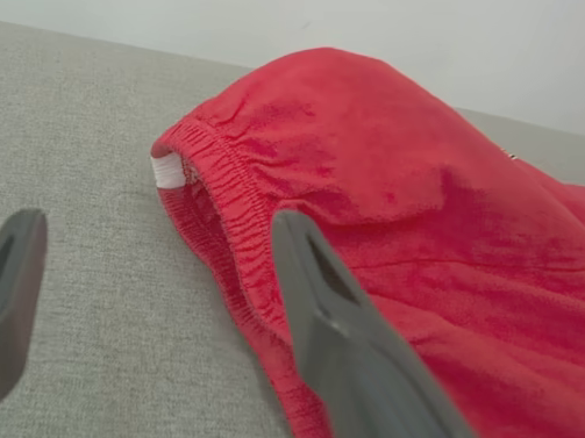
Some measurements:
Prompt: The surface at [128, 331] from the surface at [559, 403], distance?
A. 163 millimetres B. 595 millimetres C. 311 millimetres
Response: A

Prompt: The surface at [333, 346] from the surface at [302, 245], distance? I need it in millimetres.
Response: 22 millimetres

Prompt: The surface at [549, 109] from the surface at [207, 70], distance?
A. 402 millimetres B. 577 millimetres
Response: B

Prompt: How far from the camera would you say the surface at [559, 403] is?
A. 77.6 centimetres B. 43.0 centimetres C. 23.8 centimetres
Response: C

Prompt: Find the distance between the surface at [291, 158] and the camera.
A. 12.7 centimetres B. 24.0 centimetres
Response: B

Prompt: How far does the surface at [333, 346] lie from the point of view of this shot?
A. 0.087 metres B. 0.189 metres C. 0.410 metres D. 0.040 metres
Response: A

